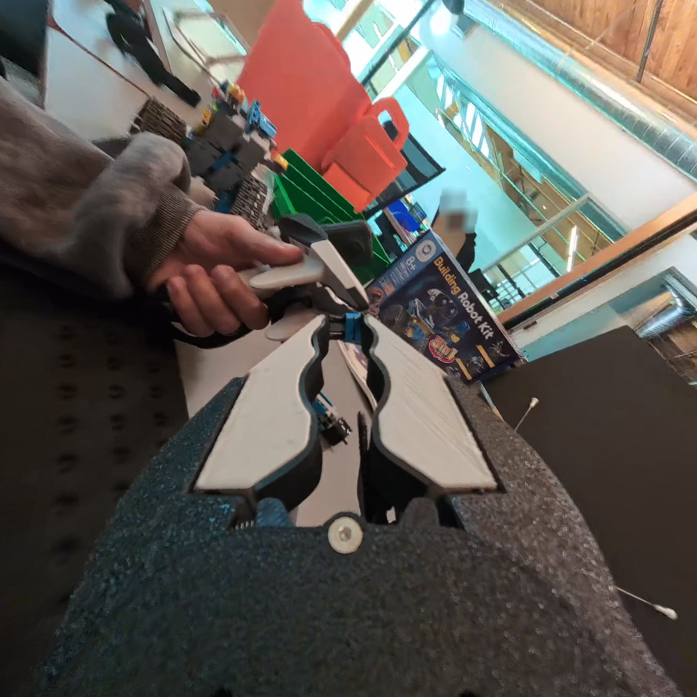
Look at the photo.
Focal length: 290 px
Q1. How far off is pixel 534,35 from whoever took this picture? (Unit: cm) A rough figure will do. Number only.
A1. 301

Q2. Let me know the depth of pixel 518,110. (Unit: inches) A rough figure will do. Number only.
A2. 150

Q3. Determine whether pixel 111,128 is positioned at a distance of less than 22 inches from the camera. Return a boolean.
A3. True

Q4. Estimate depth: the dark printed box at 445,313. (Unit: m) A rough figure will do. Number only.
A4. 0.60

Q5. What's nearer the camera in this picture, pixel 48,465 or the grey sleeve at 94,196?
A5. pixel 48,465

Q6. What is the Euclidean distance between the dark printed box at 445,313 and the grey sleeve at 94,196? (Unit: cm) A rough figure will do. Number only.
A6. 55

